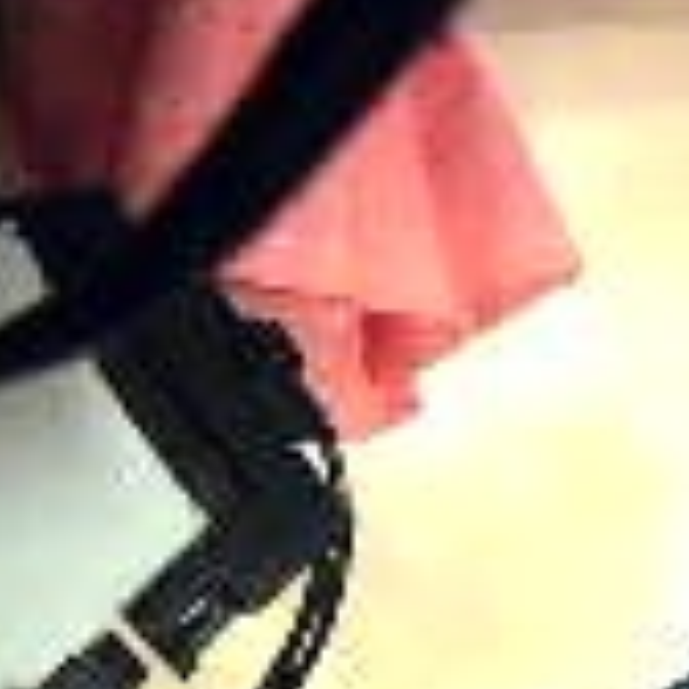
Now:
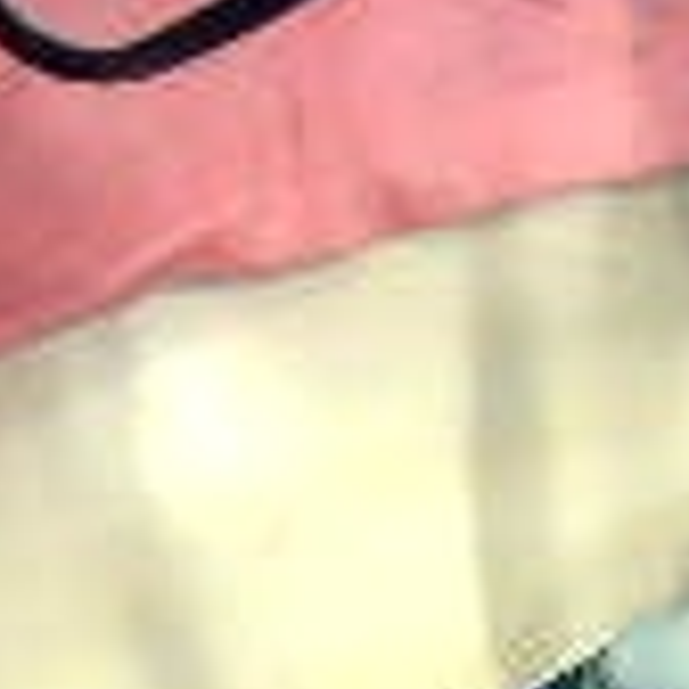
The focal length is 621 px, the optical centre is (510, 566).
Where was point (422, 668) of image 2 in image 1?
[673, 542]
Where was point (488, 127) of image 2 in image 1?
out of view
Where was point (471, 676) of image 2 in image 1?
out of view
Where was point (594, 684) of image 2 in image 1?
out of view
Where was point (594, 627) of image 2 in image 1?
out of view
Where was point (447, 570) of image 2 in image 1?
out of view
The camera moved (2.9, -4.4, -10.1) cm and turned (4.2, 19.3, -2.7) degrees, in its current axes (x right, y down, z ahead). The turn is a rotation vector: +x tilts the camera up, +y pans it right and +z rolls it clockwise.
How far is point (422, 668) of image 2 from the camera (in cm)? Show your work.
In image 1: (673, 542)
Lens distortion: small
Without the rotation = (673, 542) rotated by (-4.2, -19.3, 2.7) degrees = (460, 591)
Parallax in y = 591 - 668 = -77 px
Pixels from centre = 591 - 566 = 25 px
Depth = (focal length * move down - pixels from centre * move ahead) / parallax = (621 * (-4.4) - 25 * (-10.1)) / (-77) = (-2732.4 - (-252.5)) / (-77) = -2479.9 / (-77) = 32.2 cm
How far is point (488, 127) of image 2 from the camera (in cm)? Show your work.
In image 1: out of view, so can't triangulate
Depth by eye ≈ 21.7 cm
